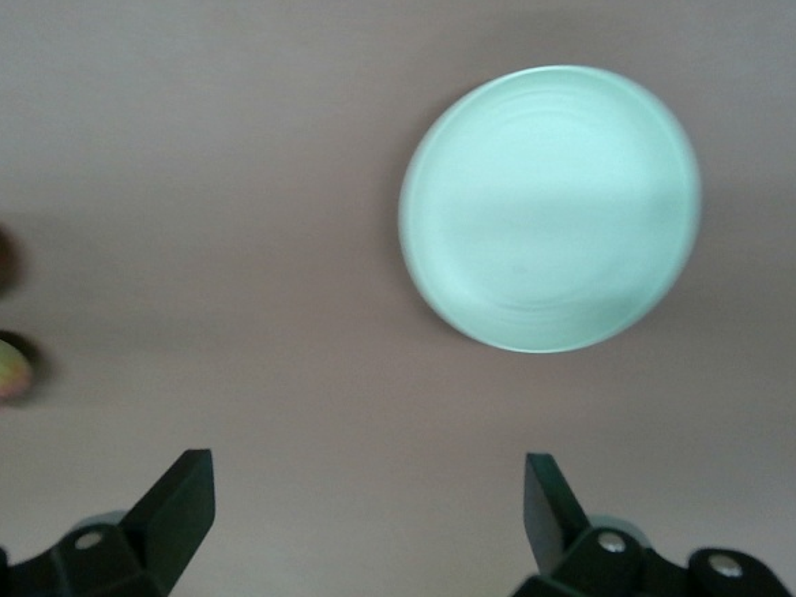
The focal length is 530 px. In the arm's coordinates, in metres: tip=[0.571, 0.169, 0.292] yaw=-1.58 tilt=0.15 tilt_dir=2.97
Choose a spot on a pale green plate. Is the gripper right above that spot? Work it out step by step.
Pale green plate: pixel (549, 198)
Where the gripper would land: (401, 252)
Error right in the image ≈ 0.120 m
Error up in the image ≈ 0.044 m
Image right, in the arm's axes = (cos(yaw), sin(yaw)) = (cos(-1.58), sin(-1.58)) = (-0.009, -1.000)
Image up, in the arm's axes = (-sin(yaw), cos(yaw)) = (1.000, -0.009)
Move = error right × image right + error up × image up = 0.120 × (-0.009, -1.000) + 0.044 × (1.000, -0.009) = (0.043, -0.120) m
Goal = tip + move = (0.571, 0.169) + (0.043, -0.120) = (0.614, 0.049) m
Length of the move = √(0.043² + (-0.120)²) = 0.127 m
Lined up (within 0.02 m)? 0.127 ≥ 0.02, so no
